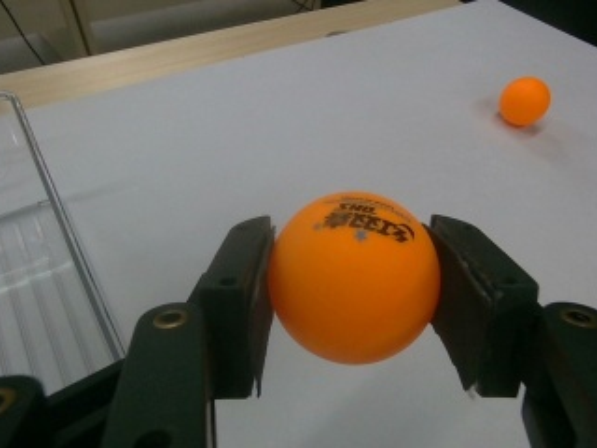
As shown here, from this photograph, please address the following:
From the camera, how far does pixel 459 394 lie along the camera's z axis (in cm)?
19.6

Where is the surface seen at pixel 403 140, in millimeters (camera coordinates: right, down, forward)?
(85, -67, 325)

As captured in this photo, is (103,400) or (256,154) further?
(256,154)

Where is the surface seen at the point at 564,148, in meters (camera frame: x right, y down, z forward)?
(0.228, -0.065, 0.338)

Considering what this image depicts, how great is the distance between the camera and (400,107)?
0.357 meters

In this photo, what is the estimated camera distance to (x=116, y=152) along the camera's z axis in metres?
0.288

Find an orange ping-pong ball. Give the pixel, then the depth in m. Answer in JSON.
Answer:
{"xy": [355, 277], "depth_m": 0.073}

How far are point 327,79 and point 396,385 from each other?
0.280m

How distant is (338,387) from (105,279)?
0.137 metres

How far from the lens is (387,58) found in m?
0.412

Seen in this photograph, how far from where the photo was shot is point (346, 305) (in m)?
0.073

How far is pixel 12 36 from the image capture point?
3.843 ft

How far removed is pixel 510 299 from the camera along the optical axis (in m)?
0.062

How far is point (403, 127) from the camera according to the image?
33.6cm

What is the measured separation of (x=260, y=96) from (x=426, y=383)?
0.852ft

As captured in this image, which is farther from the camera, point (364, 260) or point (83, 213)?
point (83, 213)

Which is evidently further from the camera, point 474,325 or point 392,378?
point 392,378

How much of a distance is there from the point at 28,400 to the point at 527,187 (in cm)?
32.7
